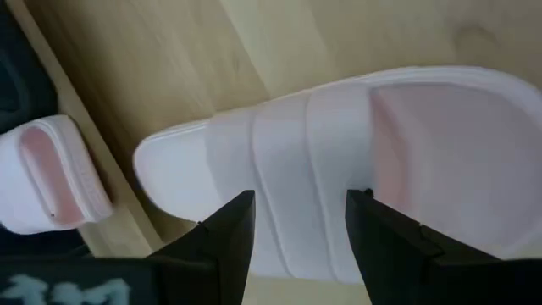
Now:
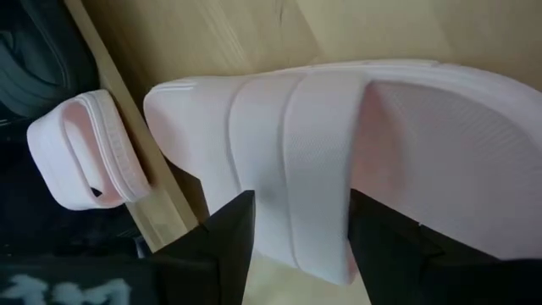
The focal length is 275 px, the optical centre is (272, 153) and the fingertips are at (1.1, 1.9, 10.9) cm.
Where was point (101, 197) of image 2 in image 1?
[60, 219]
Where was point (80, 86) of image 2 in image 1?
[37, 107]
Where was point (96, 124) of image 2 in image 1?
[62, 150]
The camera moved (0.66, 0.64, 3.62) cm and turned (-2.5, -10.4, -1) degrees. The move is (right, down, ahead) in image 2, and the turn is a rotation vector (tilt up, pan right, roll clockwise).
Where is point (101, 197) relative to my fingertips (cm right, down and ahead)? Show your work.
In image 1: (60, 219)
Lens distortion: small
Corrected for the turn = (60, 219) rotated by (2.5, 10.4, 1) degrees = (131, 197)
Parallax in x = 131 - 101 = 30 px
Pixels from centre = 131 - 272 = -141 px
Depth = (focal length * move right - pixels from centre * move ahead) / parallax = (275 * 0.66 - (-141) * 3.62) / 30 = (181.5 - (-510.42)) / 30 = 691.92 / 30 = 23.1 cm
Right of the camera ≈ -14.6 cm
Down from the camera ≈ 3.8 cm
Offset = (right, down, depth) - fingertips = (-14.6, 3.8, 23.1) - (1.1, 1.9, 10.9) = (-15.7, 1.9, 12.2) cm
Between the fingers? no
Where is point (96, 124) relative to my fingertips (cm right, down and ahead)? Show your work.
In image 1: (62, 150)
Lens distortion: small
Corrected for the turn = (62, 150) rotated by (2.5, 10.4, 1) degrees = (132, 136)
Parallax in x = 132 - 96 = 36 px
Pixels from centre = 132 - 272 = -140 px
Depth = (focal length * move right - pixels from centre * move ahead) / parallax = (275 * 0.66 - (-140) * 3.62) / 36 = (181.5 - (-506.8)) / 36 = 688.3 / 36 = 19.1 cm
Right of the camera = (x - centre x) * depth / focal length = (96 - 272) * 19.1 / 275 = -12.2 cm
Down from the camera = (y - centre y) * depth / focal length = (124 - 153) * 19.1 / 275 = -2.0 cm
Offset = (right, down, depth) - fingertips = (-12.2, -2.0, 19.1) - (1.1, 1.9, 10.9) = (-13.3, -3.9, 8.2) cm
Between the fingers? no
